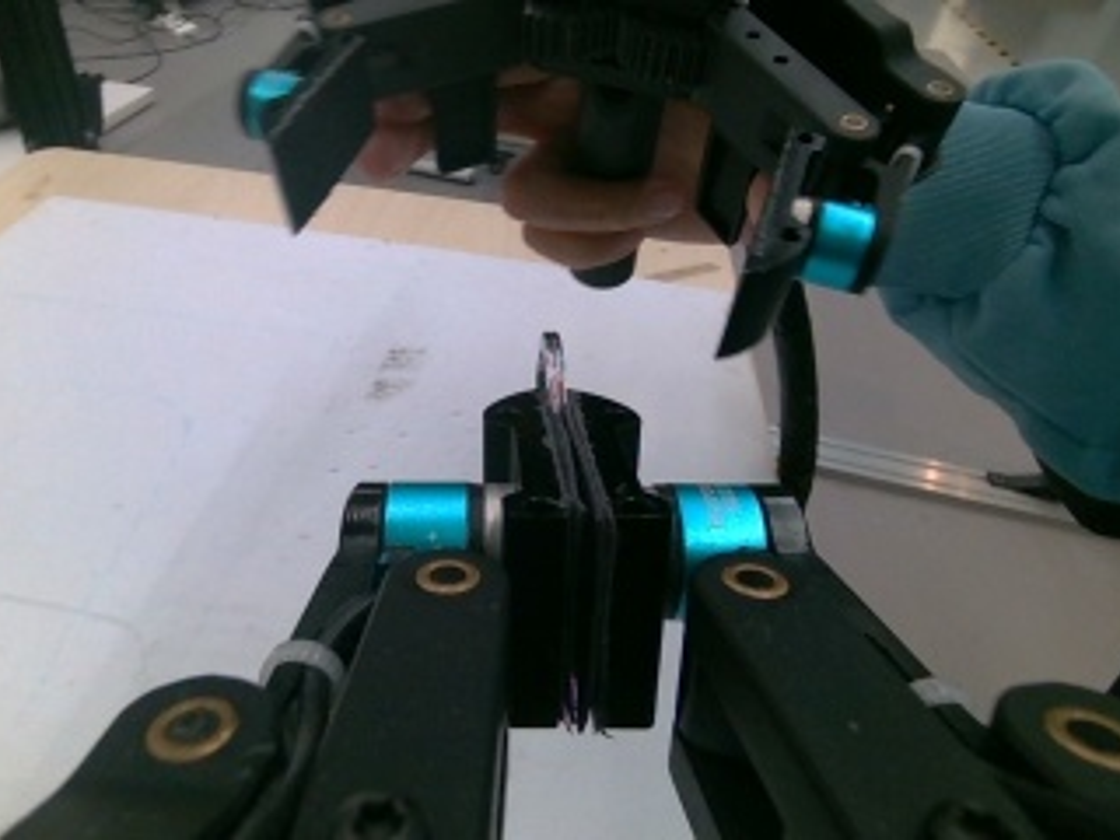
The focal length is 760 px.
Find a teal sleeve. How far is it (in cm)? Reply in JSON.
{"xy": [1048, 278], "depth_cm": 24.7}
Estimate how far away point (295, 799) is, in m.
0.054
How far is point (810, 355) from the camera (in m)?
0.320
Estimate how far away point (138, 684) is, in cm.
28.6
